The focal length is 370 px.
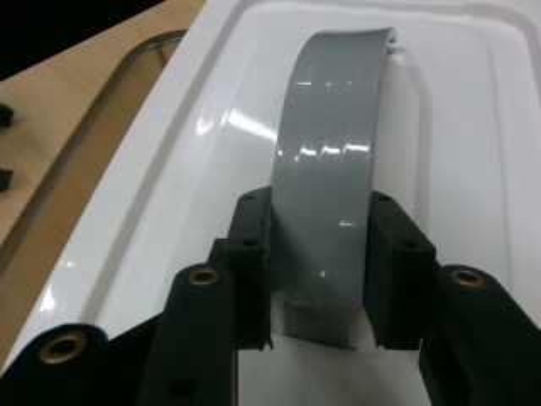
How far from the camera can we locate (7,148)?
0.379 metres

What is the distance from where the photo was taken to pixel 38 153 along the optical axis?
0.370 metres

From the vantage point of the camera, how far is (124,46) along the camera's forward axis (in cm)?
46.8

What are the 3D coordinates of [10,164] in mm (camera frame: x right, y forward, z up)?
(-256, 364, 37)

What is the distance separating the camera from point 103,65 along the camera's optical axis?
0.448 metres

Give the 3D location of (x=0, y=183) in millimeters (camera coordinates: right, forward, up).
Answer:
(-241, 331, 17)

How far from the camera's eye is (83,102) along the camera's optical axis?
0.411 meters

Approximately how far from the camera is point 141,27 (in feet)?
1.612

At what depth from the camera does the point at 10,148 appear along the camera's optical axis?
1.242 feet

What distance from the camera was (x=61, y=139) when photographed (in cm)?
37.9

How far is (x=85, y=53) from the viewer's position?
1.531 feet
